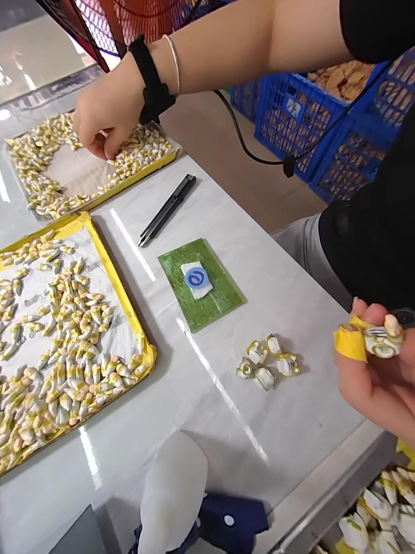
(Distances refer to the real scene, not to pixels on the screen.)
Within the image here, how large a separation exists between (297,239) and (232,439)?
36.8 cm

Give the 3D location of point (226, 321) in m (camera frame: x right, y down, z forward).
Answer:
(0.022, 0.051, 0.208)

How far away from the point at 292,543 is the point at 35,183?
0.497 metres

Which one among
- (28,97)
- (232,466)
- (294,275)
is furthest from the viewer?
(28,97)

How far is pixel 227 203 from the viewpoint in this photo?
26.4cm

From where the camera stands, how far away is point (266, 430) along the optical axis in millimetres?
168

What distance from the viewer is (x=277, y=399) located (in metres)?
0.177

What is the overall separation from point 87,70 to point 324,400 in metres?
0.740

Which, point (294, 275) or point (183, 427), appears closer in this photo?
point (183, 427)

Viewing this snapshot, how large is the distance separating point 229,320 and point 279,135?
1.464 m

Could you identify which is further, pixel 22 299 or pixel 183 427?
pixel 22 299

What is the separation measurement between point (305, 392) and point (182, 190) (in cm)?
28.7

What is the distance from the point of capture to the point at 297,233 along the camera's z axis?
1.341 feet

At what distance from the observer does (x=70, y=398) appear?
0.177m

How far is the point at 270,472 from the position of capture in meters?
0.159

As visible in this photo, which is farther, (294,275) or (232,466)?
(294,275)

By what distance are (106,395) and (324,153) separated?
136.0 centimetres

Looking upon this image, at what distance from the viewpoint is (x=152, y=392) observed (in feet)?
0.614

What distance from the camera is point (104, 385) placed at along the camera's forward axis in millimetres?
182

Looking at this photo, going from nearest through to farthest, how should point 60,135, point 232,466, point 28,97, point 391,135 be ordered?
1. point 232,466
2. point 60,135
3. point 28,97
4. point 391,135

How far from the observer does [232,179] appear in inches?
47.36

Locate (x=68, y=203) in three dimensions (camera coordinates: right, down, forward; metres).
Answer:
(-0.205, -0.107, 0.267)

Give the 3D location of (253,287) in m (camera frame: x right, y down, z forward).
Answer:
(0.055, 0.012, 0.218)
